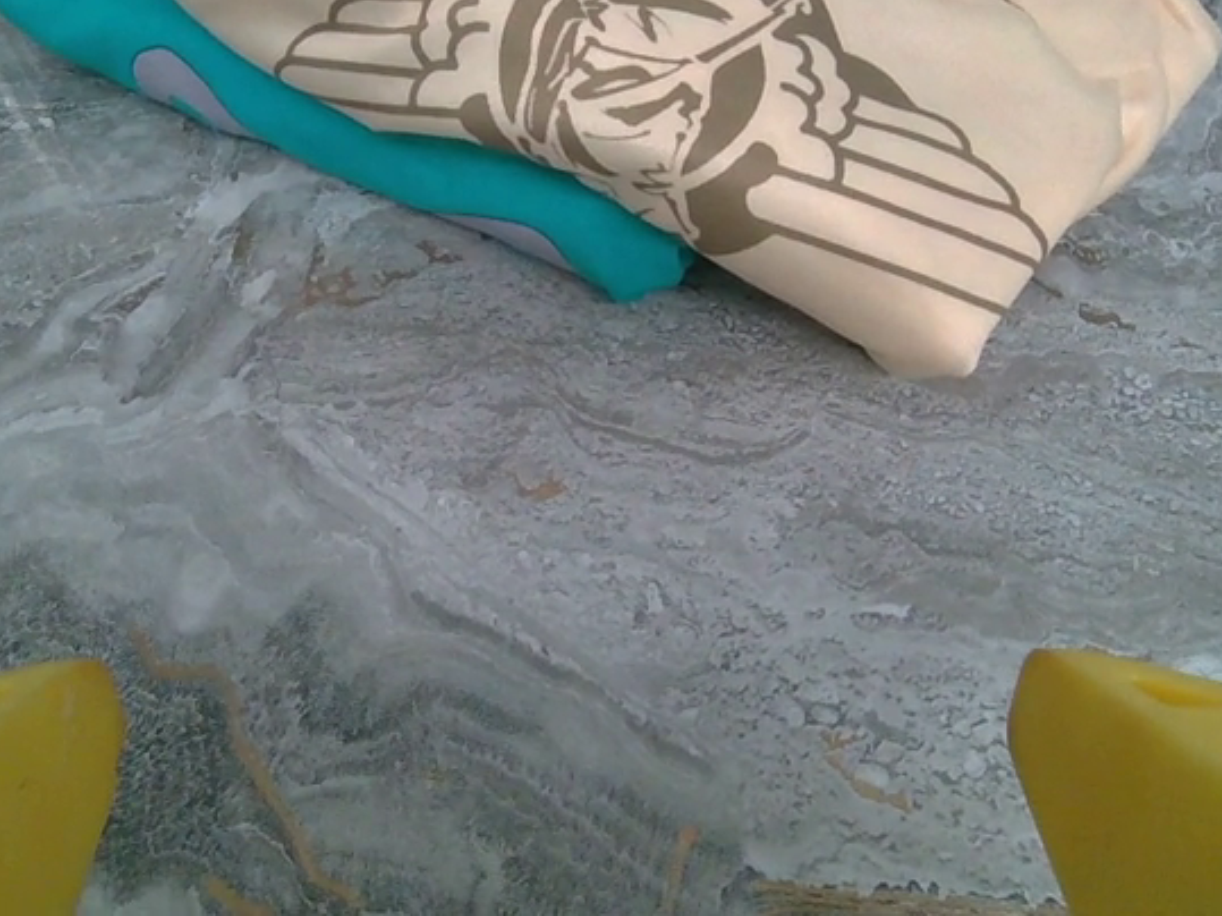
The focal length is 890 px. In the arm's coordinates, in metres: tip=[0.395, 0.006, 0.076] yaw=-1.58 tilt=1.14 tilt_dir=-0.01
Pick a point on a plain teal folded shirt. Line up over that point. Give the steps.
Plain teal folded shirt: at (379, 168)
Going straight down, the gripper lands at: (561, 836)
Offset right in the picture ~ -0.041 m
Offset up in the picture ~ 0.138 m
Picture right, in the arm's axes = (cos(yaw), sin(yaw)) = (cos(-1.58), sin(-1.58)) = (-0.009, -1.000)
Picture up, in the arm's axes = (-sin(yaw), cos(yaw)) = (1.000, -0.009)
Move = offset right * picture right + offset up * picture up = -0.041 * (-0.009, -1.000) + 0.138 * (1.000, -0.009) = (0.138, 0.040) m
Goal = tip + move = (0.395, 0.006) + (0.138, 0.040) = (0.533, 0.046) m
Distance to move = sqrt(0.138**2 + 0.040**2) = 0.144 m
Lined up before moving (within 0.02 m)? 0.144 >= 0.02, so no
